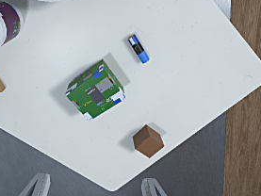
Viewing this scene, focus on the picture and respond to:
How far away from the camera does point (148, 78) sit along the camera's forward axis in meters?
0.406

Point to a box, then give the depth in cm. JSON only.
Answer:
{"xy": [95, 90], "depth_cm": 35.0}

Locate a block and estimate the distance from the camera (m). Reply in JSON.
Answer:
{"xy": [148, 141], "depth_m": 0.421}

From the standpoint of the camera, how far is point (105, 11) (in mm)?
346

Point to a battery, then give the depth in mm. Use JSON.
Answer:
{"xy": [138, 48], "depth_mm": 364}

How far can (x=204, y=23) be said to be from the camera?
37.6 centimetres

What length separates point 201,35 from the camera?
384mm

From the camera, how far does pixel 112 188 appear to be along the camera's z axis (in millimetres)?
536
